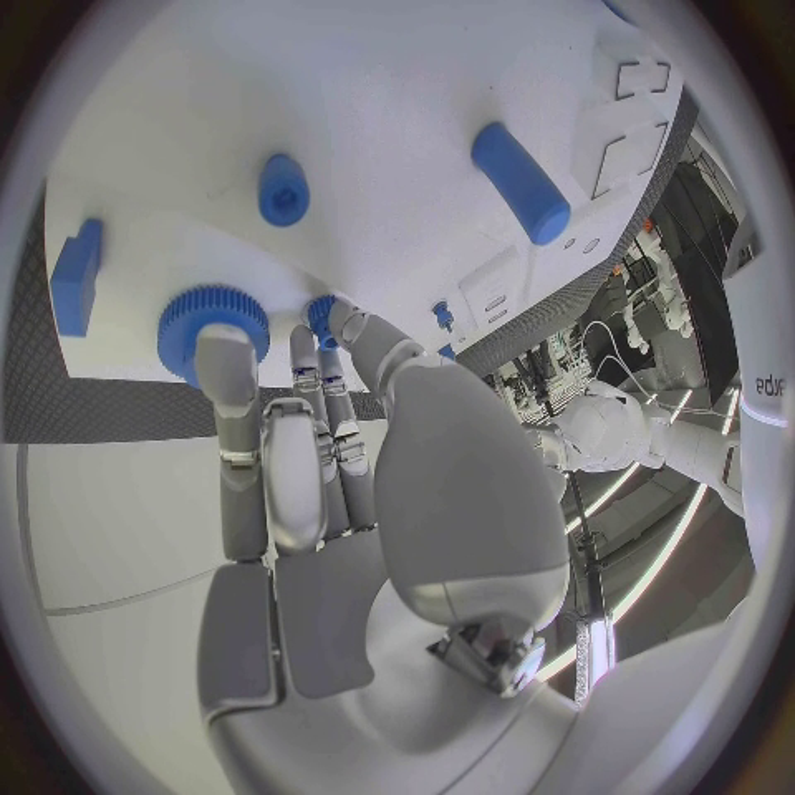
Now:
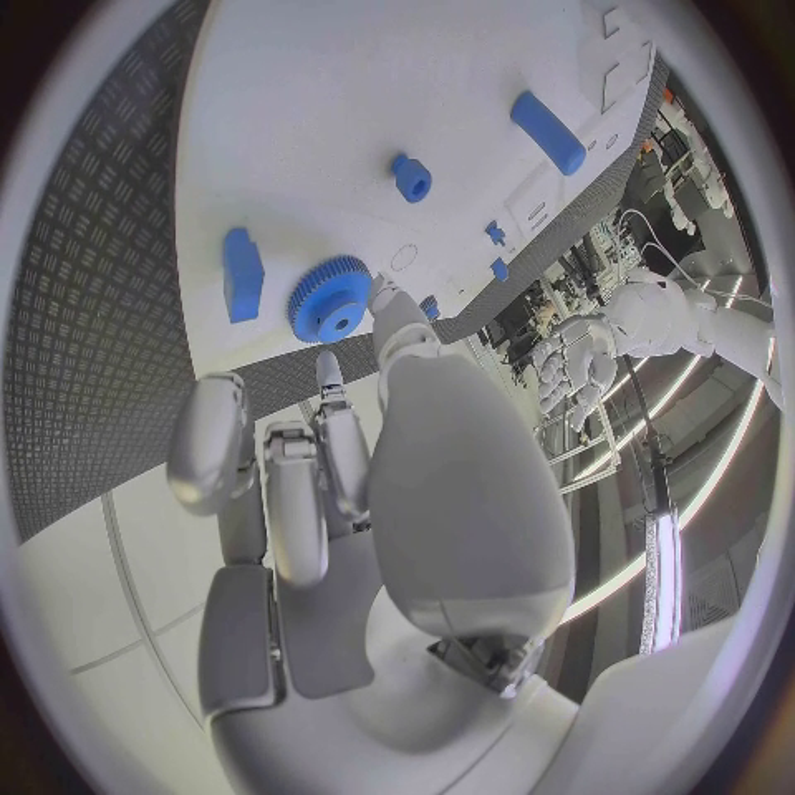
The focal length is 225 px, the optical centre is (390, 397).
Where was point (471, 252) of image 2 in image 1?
[413, 329]
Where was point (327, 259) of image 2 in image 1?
[204, 285]
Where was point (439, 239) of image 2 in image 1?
[368, 303]
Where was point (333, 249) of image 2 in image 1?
[212, 275]
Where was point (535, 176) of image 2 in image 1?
[498, 261]
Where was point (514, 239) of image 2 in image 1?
[466, 328]
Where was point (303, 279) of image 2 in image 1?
[173, 301]
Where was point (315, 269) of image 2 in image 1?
[188, 293]
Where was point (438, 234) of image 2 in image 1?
[365, 296]
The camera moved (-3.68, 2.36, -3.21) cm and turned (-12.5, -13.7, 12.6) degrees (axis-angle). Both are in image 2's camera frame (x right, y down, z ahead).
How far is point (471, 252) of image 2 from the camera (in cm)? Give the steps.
Match in image 1: (413, 329)
Lens distortion: too large to triangulate
Depth by eye ≈ 22.2 cm
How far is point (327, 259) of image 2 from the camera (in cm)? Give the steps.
Match in image 1: (204, 285)
Lens distortion: too large to triangulate
Depth by eye ≈ 11.9 cm
